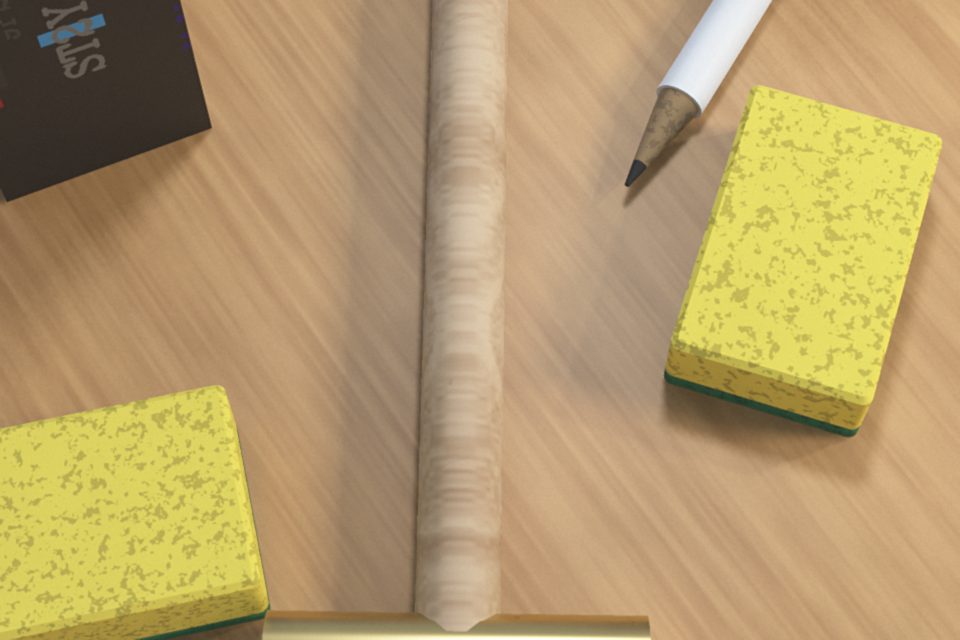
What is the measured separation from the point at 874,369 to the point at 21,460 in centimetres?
25.2

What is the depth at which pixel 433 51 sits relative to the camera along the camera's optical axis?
2.217 ft

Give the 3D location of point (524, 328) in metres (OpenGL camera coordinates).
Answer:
(0.014, -0.003, -0.655)

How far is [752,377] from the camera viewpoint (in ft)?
2.040

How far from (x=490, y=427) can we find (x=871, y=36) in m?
0.197

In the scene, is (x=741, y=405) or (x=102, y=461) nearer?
(x=102, y=461)

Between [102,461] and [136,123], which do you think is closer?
[102,461]

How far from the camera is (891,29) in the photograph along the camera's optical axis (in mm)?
699

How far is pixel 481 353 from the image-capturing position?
2.053ft

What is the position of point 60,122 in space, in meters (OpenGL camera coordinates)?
(-0.130, 0.061, -0.644)

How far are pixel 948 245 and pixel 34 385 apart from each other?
293mm

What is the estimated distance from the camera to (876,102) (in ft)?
2.256

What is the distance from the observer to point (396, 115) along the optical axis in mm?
686

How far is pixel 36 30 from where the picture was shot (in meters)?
0.596

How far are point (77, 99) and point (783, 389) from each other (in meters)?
0.232

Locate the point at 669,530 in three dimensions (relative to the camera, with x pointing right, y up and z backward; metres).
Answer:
(0.057, -0.064, -0.629)

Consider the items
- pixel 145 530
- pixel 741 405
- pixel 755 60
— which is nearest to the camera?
pixel 145 530

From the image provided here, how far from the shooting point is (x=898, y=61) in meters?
0.694

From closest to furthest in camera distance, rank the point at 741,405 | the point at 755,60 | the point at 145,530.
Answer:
the point at 145,530 → the point at 741,405 → the point at 755,60

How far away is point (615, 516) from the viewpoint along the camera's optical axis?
630 millimetres

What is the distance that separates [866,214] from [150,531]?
236 mm

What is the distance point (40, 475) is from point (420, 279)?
0.138 meters
